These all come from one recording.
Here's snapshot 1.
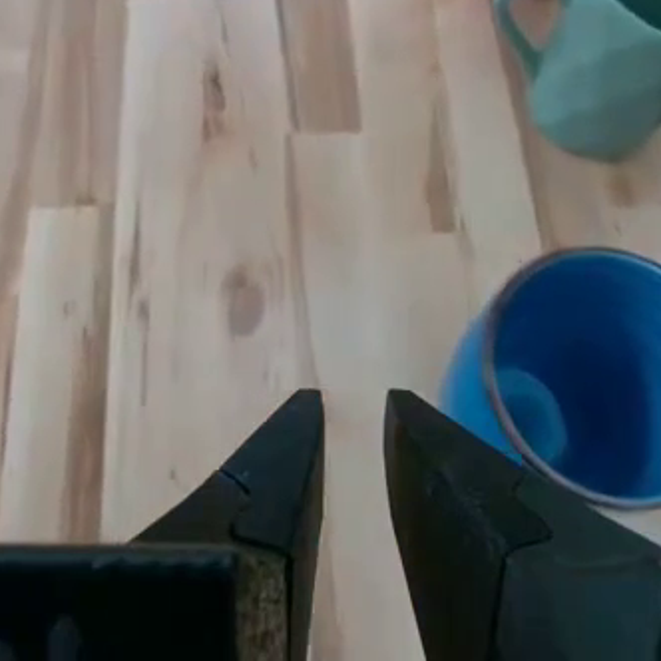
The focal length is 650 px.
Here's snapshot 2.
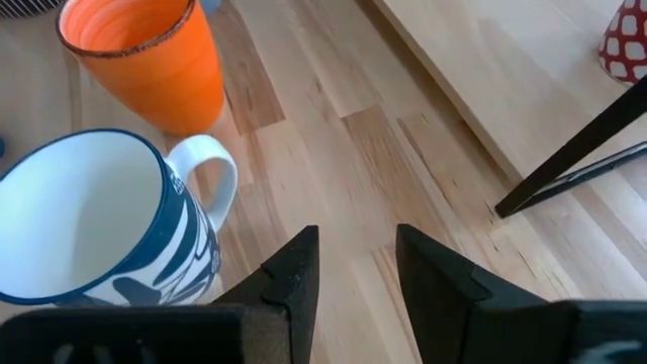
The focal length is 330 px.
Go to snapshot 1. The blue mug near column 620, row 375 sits 0.193 m from the gripper's fingertips.
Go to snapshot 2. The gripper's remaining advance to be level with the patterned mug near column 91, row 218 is 0.064 m.
